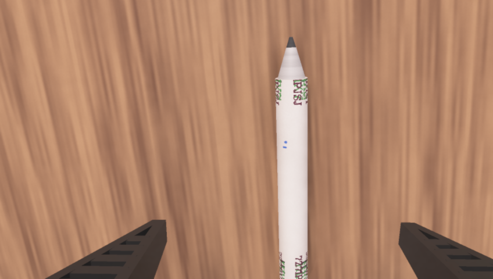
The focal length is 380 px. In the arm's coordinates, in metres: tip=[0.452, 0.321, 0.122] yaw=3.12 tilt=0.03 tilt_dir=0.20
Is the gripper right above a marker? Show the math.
Marker: pixel (292, 164)
Going straight down, the gripper lands at: (276, 163)
Offset right in the image ≈ 0.008 m
Offset up in the image ≈ 0.005 m
Image right, in the arm's axes = (cos(yaw), sin(yaw)) = (cos(3.12), sin(3.12)) = (-1.000, 0.022)
Image up, in the arm's axes = (-sin(yaw), cos(yaw)) = (-0.022, -1.000)
Move = offset right · image right + offset up · image up = 0.008 · (-1.000, 0.022) + 0.005 · (-0.022, -1.000) = (-0.008, -0.005) m
Target = tip + move = (0.452, 0.321) + (-0.008, -0.005) = (0.444, 0.316) m
Length of the move = √((-0.008)² + (-0.005)²) = 0.009 m
Lined up (within 0.02 m)? 0.009 < 0.02, so yes
